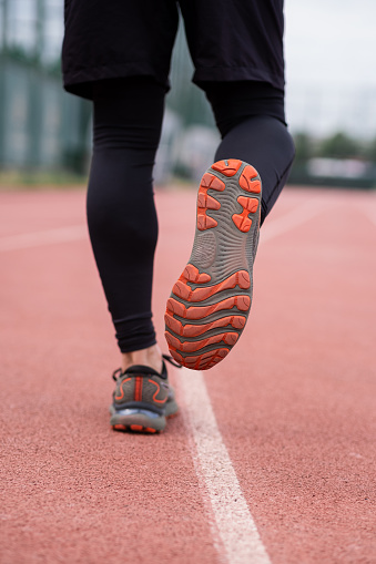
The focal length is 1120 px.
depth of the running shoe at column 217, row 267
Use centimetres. 149.4cm
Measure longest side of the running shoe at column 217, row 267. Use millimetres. 285mm
